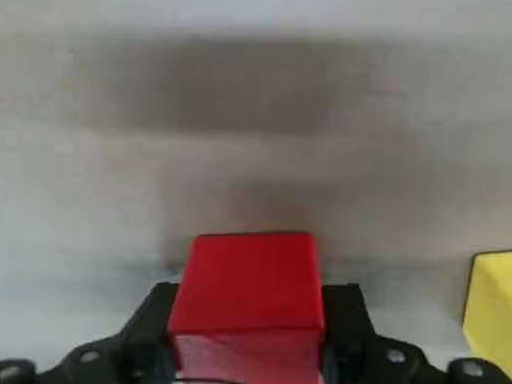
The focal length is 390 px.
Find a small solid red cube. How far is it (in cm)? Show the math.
Position in the image: (246, 322)
Endpoints: (169, 323), (323, 323)
Span in pixels = 323 - 169 = 154 px
True span ≈ 4.5 cm
Distance from the camera = focal length · true span / span in pixels = 390 · 4.5 / 154 = 11.4 cm
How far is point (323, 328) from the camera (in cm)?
11.2
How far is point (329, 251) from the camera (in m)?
0.16
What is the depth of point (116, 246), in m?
0.16
